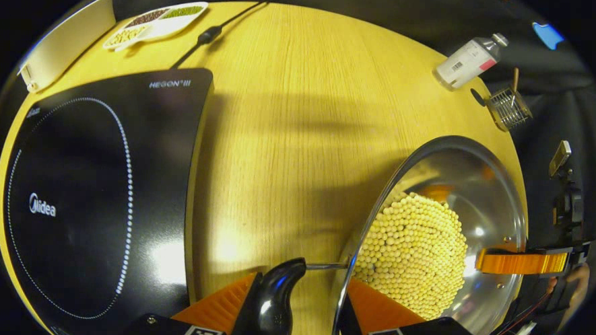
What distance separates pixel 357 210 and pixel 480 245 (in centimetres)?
19.3

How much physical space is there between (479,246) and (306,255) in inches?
9.14

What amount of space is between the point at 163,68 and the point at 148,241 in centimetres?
21.3

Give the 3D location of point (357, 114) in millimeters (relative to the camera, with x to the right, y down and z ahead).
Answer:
(64, -66, 221)

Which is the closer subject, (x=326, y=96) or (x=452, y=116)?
(x=326, y=96)

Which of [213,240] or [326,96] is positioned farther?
[326,96]

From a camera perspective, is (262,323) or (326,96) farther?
(326,96)

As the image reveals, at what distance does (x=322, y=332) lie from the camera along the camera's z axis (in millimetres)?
136

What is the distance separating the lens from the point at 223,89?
0.640ft

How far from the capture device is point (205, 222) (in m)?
0.150

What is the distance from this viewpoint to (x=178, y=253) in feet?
0.331

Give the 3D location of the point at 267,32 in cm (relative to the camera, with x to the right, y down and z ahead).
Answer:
(-4.3, -21.5, 24.2)

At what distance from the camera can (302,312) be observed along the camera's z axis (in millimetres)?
141

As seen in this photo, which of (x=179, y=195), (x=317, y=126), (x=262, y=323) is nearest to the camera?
(x=262, y=323)

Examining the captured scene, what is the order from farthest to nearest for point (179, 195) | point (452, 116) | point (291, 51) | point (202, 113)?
point (452, 116) → point (291, 51) → point (202, 113) → point (179, 195)

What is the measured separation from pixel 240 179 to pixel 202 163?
0.036 meters

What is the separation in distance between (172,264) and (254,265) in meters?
0.067

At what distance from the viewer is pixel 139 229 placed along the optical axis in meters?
0.099

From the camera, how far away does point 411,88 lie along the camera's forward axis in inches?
10.57

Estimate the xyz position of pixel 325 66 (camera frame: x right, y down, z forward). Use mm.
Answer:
(33, -143, 238)

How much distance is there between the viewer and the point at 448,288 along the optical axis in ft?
0.542

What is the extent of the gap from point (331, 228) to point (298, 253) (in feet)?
0.122

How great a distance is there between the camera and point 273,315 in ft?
0.291
